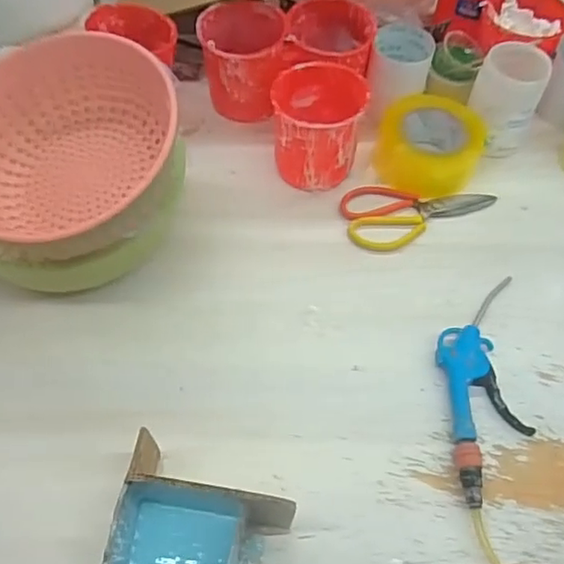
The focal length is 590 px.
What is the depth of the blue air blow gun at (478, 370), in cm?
64.2
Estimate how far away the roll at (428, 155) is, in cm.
78.4
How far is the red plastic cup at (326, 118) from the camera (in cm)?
75.7
